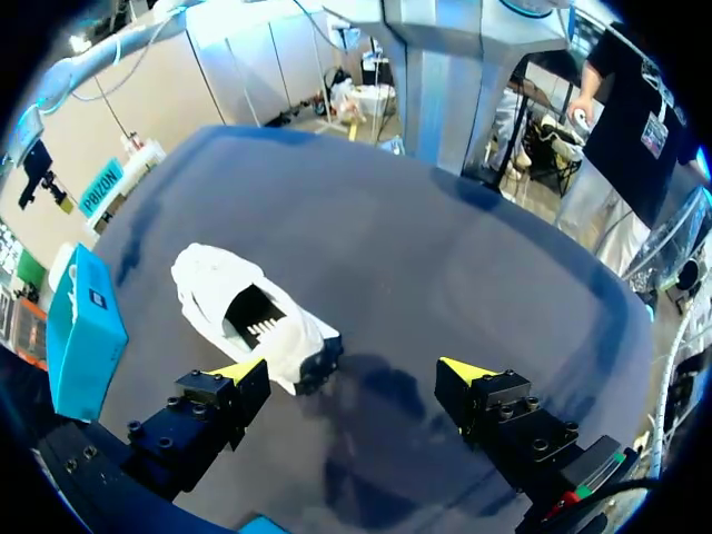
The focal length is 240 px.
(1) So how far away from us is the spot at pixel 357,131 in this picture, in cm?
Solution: ~185.4 cm
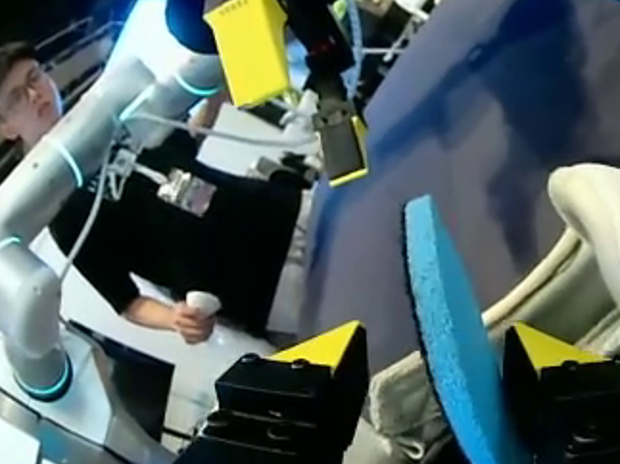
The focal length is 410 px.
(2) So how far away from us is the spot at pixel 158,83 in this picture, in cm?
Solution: ~63.9 cm
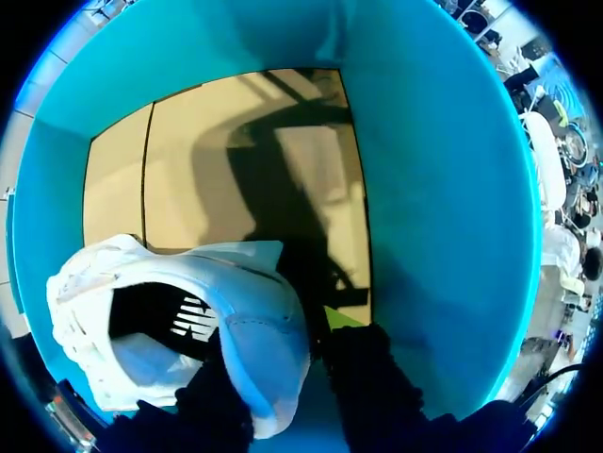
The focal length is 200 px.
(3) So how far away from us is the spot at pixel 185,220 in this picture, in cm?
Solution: ~15.4 cm
